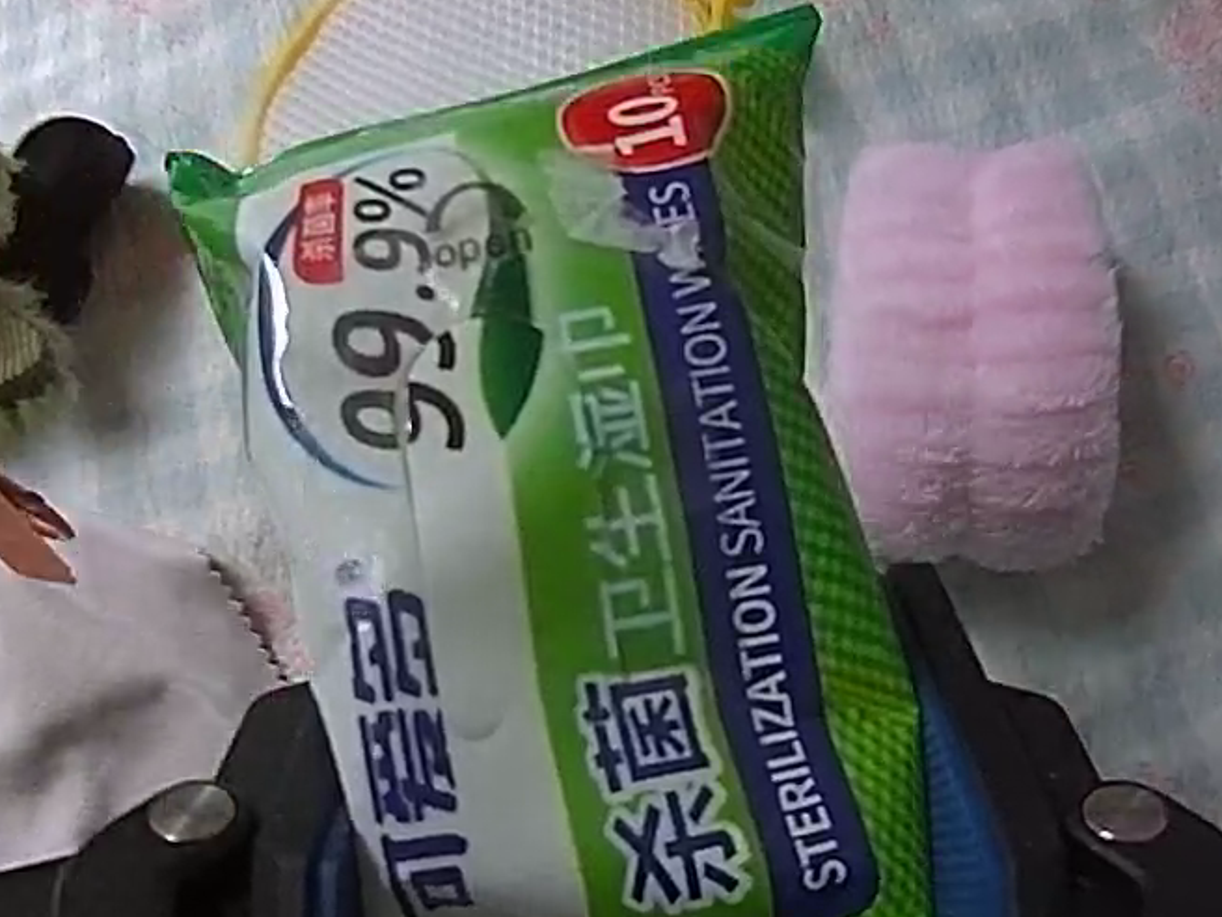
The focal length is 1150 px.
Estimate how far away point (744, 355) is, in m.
0.10
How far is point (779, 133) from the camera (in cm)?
10.9
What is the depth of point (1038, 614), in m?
0.20
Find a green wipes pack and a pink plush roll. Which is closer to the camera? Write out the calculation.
Green wipes pack: at (587, 599), depth: about 8.9 cm
Pink plush roll: at (971, 397), depth: about 18.5 cm
Compare the depths: 8.9 < 18.5
Answer: green wipes pack
